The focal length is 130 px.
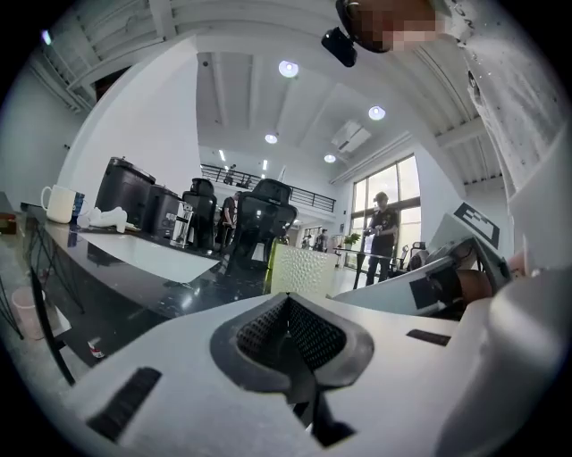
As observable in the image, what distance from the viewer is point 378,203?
1545 mm

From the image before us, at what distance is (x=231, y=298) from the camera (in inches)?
8.96

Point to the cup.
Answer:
[61, 204]
